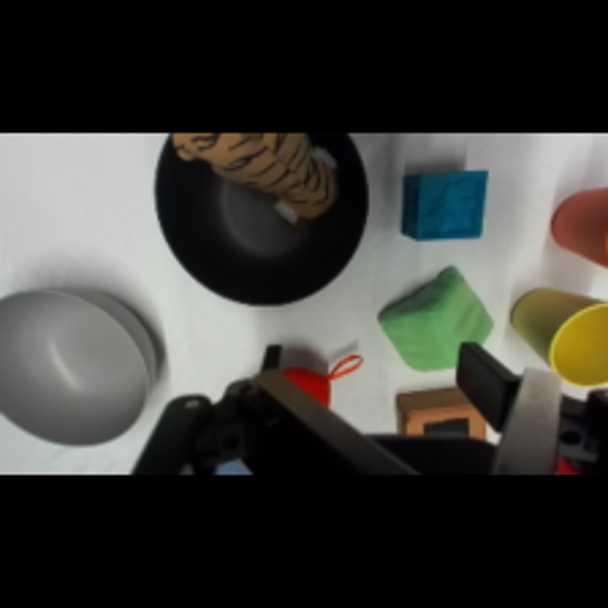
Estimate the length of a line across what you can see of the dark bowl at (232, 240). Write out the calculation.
Physical size ~ 17.4 cm
Edges: (165, 227), (365, 215)
Apparent size = sqrt((365 - 165)**2 + (227 - 215)**2) = 200 px
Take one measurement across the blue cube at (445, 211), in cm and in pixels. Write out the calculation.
Physical size ~ 5.1 cm
Edges: (445, 175), (445, 237)
Apparent size = 237 - 175 = 62 px
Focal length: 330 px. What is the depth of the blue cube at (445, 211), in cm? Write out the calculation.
Distance = focal length * physical size / apparent size = 330 * 5.1 / 62 = 27.1 cm
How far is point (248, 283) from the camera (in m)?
0.318
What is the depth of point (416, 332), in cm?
32.9
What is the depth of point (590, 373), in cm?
30.2
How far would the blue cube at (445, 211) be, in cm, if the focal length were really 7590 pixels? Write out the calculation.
Distance = focal length * physical size / apparent size = 7590 * 5.1 / 62 = 624.3 cm
